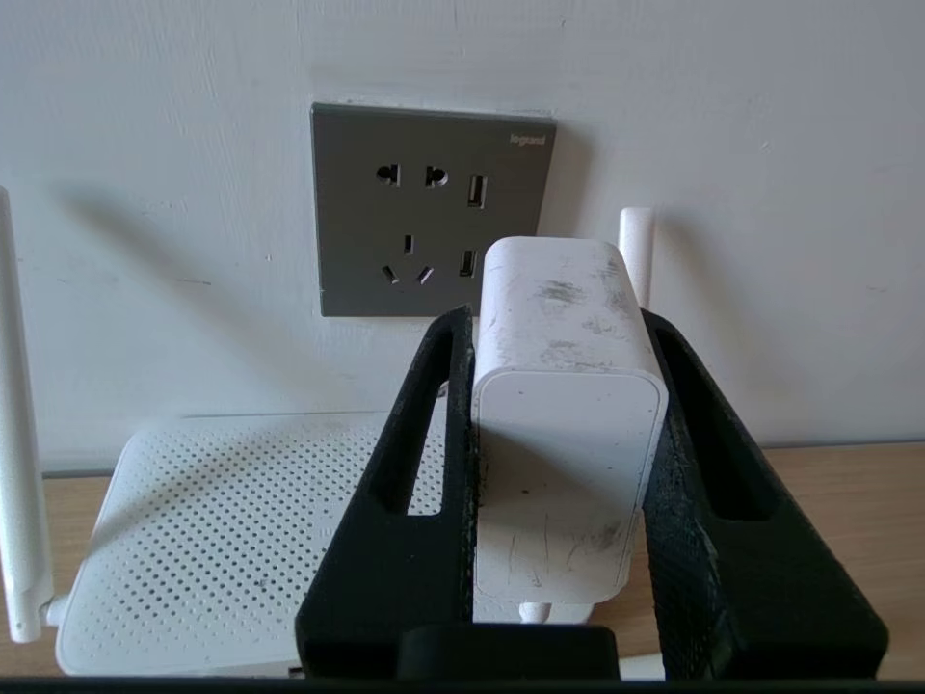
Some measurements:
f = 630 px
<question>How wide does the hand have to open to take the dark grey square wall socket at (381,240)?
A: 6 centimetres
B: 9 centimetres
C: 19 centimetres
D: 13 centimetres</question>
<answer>B</answer>
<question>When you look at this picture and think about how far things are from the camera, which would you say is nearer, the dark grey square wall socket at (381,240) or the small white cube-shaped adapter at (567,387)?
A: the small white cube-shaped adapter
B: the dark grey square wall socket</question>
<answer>A</answer>
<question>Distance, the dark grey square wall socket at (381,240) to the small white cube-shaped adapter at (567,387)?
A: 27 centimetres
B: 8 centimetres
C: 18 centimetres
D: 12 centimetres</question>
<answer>C</answer>
